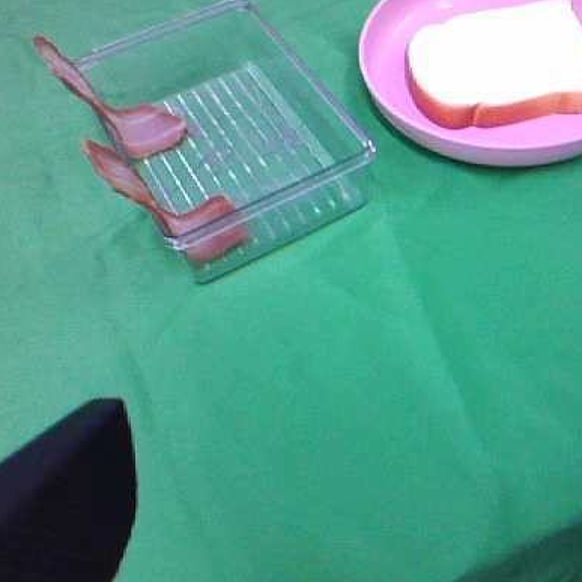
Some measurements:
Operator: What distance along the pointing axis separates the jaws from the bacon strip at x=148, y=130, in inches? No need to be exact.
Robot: 16
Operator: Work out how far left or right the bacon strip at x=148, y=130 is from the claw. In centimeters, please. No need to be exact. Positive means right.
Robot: -15
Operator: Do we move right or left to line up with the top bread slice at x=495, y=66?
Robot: right
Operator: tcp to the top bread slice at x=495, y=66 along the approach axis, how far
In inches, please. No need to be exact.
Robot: 16
